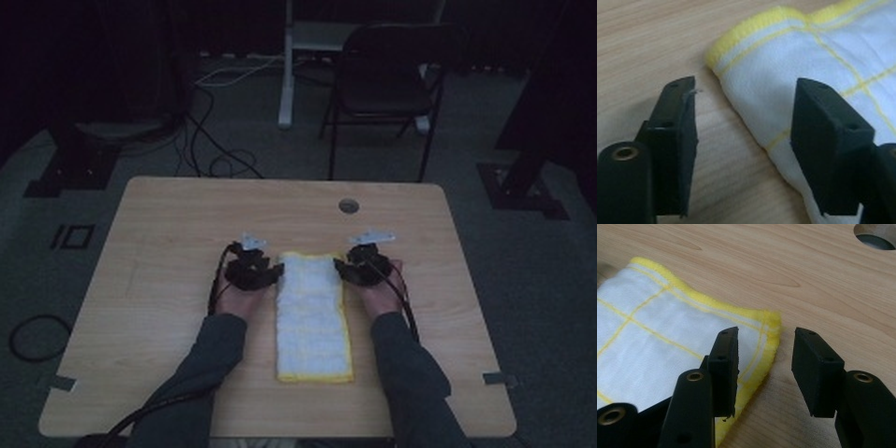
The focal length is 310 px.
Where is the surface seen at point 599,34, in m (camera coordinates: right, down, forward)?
(-0.064, -0.033, 0.126)

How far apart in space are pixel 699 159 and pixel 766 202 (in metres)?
0.028

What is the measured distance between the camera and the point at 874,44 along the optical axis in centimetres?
14.7

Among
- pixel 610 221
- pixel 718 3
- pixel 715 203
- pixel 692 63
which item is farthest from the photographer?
pixel 718 3

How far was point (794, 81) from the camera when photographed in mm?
115

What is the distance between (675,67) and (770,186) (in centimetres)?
6.1

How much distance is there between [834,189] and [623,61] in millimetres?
94

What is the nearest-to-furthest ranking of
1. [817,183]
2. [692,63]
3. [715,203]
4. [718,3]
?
[817,183]
[715,203]
[692,63]
[718,3]

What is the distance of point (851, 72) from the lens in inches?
5.04

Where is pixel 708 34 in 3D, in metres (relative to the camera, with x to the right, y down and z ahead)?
(-0.018, -0.036, 0.141)

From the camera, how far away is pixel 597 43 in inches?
4.86

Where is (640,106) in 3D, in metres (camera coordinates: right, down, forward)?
(-0.041, -0.002, 0.115)

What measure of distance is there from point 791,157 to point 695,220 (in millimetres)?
38

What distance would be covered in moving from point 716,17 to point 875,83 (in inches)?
3.04

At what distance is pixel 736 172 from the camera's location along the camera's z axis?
114mm

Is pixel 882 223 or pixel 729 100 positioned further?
pixel 729 100

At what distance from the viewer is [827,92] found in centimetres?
8.8

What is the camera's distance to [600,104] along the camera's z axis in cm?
11.2

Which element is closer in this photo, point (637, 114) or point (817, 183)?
point (817, 183)

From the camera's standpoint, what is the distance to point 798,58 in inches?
4.74

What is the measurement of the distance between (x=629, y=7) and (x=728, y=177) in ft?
0.296

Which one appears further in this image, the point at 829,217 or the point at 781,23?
the point at 781,23

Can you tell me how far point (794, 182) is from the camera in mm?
113
